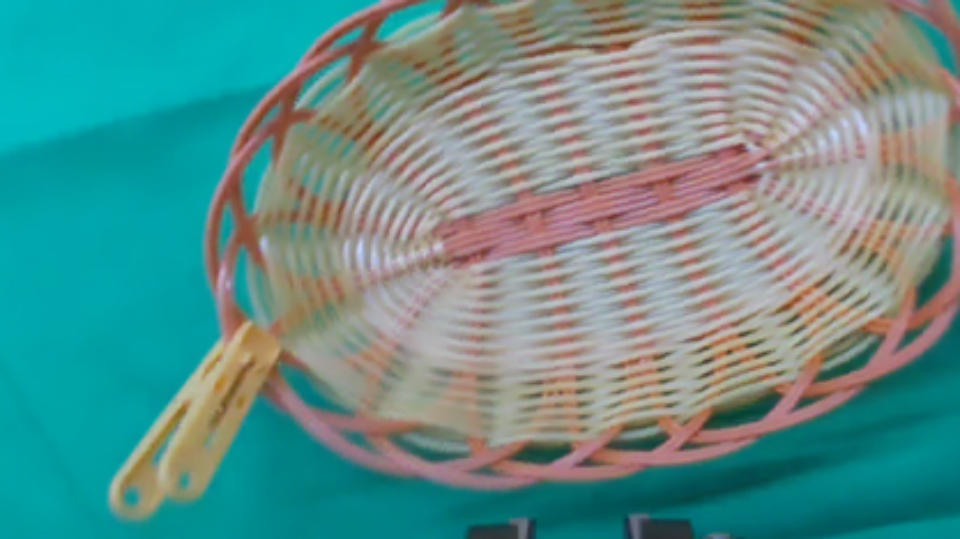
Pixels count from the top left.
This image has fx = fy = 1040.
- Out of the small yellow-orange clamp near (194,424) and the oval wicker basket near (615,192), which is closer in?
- The small yellow-orange clamp.
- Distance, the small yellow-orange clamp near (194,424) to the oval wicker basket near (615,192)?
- 5.2 inches.
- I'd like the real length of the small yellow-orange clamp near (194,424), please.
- 2.2 inches.
